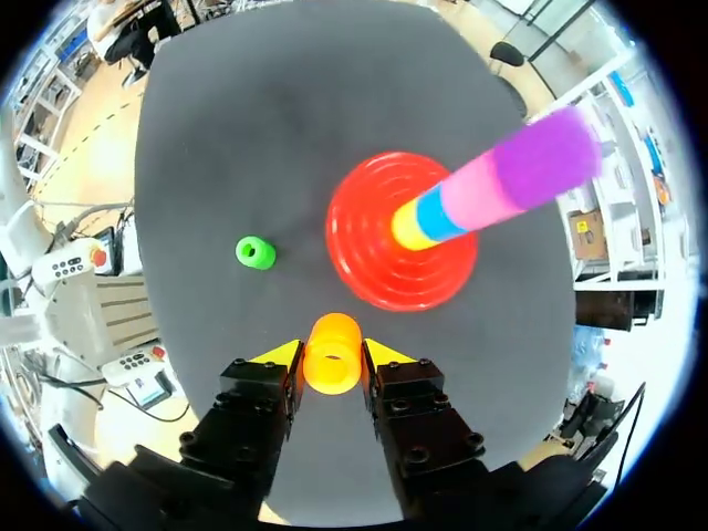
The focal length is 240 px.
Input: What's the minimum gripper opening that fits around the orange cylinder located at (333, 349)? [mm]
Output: Roughly 24 mm
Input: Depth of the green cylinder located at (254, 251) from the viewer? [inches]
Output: Roughly 7.3 in
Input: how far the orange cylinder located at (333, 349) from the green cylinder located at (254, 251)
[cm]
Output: Roughly 12.3 cm
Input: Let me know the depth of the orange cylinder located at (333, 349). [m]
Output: Roughly 0.094 m
